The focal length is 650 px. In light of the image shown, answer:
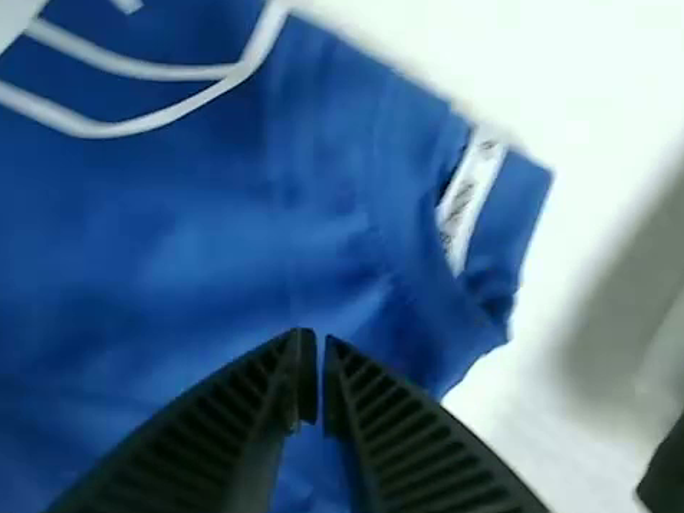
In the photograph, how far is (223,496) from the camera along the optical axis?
88mm

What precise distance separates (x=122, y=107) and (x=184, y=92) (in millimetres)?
17

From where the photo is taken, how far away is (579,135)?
18.7 cm

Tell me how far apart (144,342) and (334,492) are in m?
0.071

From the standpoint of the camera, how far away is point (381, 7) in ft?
0.578

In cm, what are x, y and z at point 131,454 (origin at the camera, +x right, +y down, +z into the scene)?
(-3.1, 2.9, 9.5)

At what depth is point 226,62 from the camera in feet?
0.565

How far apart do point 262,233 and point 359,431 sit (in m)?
0.085

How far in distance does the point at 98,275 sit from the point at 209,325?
3.2cm

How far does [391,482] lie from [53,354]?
120mm

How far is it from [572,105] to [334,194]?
0.242ft

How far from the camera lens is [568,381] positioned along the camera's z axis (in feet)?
0.656

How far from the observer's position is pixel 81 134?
0.173 meters

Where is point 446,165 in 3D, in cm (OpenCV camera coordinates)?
(2.9, -2.5, 18.0)

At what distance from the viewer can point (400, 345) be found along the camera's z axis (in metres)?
0.184

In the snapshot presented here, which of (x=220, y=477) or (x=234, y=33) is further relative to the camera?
(x=234, y=33)

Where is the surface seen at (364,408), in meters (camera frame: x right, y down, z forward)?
(0.004, 0.026, 0.109)

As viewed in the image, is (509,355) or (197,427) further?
(509,355)

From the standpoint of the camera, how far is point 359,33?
0.177 m

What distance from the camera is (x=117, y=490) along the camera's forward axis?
0.289 feet

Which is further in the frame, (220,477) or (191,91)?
(191,91)
